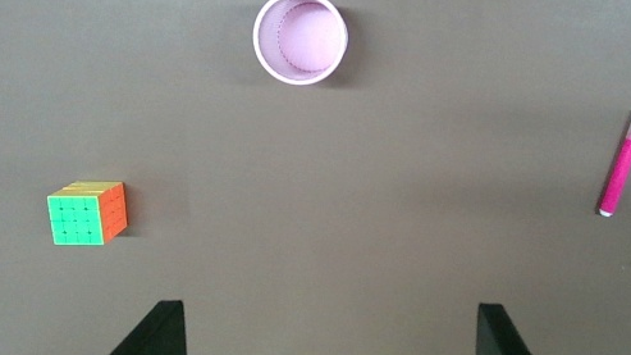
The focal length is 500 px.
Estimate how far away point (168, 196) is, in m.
0.618
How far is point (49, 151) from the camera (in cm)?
60.7
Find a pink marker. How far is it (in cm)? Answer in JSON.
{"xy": [623, 160], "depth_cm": 59.1}
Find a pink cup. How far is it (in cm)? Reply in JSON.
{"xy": [300, 31], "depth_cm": 56.7}
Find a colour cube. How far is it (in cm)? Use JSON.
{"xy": [86, 212], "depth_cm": 56.2}
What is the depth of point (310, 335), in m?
0.656
